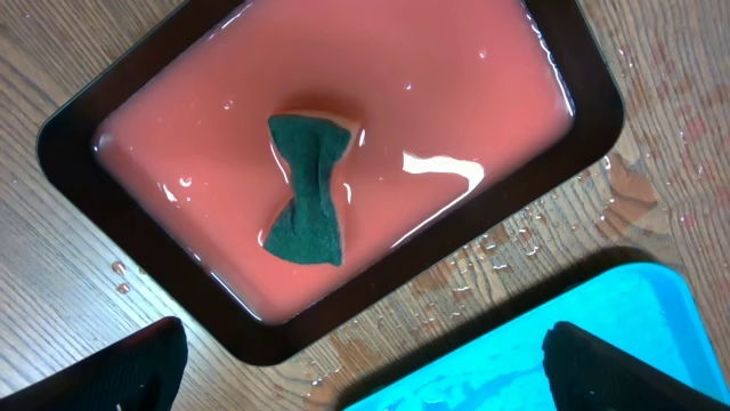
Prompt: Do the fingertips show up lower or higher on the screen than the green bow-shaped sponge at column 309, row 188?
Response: Lower

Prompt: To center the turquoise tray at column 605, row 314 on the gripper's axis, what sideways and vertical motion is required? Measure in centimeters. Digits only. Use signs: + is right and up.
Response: (+18.5, -12.7)

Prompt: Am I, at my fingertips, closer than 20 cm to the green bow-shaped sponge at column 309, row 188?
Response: Yes

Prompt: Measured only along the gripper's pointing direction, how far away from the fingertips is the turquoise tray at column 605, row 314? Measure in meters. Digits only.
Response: 0.148

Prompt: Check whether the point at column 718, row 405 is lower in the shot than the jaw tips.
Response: Yes

